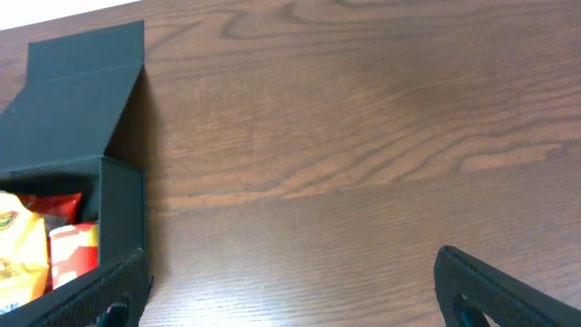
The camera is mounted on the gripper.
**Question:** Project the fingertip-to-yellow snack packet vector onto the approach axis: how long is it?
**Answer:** 19.2 centimeters

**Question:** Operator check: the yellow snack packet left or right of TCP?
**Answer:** left

